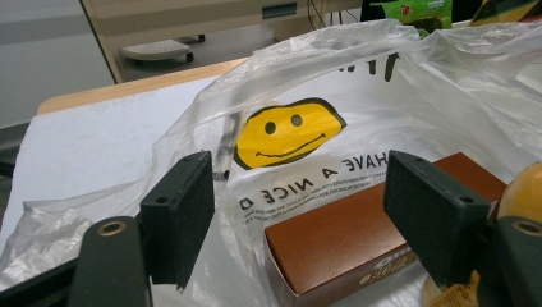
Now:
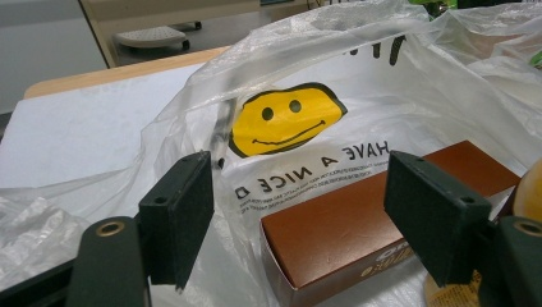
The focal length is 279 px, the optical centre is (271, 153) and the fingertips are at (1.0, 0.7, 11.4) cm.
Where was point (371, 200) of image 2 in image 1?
[368, 210]
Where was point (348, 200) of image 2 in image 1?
[346, 210]
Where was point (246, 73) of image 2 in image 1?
[249, 90]
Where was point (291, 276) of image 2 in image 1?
[292, 283]
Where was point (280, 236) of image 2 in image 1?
[282, 245]
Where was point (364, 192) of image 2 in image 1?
[363, 202]
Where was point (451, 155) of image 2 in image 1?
[447, 165]
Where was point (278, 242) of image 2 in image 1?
[280, 251]
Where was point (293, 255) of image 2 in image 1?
[294, 263]
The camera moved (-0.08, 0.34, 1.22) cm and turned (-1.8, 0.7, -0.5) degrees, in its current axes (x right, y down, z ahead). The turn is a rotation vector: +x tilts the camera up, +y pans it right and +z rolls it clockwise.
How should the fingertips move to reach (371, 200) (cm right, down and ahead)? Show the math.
In image 1: (368, 210)
Lens distortion: small
With the camera's turn undone = (368, 210) rotated by (1.8, -0.7, 0.5) degrees = (363, 202)
Shift in x = 363 - 371 = -8 px, too small to triangulate
Depth by eye ≈ 18.5 cm
Right of the camera = (x - centre x) · depth / focal length = (371 - 271) · 18.5 / 279 = 6.6 cm
Down from the camera = (y - centre y) · depth / focal length = (200 - 153) · 18.5 / 279 = 3.1 cm
Offset = (right, down, depth) - fingertips = (6.6, 3.1, 18.5) - (1.0, 0.7, 11.4) = (5.6, 2.4, 7.1) cm
Is that point where the fingertips would close? no
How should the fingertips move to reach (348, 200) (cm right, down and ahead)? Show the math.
In image 1: (346, 210)
Lens distortion: small
With the camera's turn undone = (346, 210) rotated by (1.8, -0.7, 0.5) degrees = (341, 201)
Shift in x = 341 - 348 = -7 px, too small to triangulate
Depth by eye ≈ 18.5 cm
Right of the camera = (x - centre x) · depth / focal length = (348 - 271) · 18.5 / 279 = 5.1 cm
Down from the camera = (y - centre y) · depth / focal length = (200 - 153) · 18.5 / 279 = 3.1 cm
Offset = (right, down, depth) - fingertips = (5.1, 3.1, 18.5) - (1.0, 0.7, 11.4) = (4.1, 2.4, 7.1) cm
Is that point where the fingertips would close? no
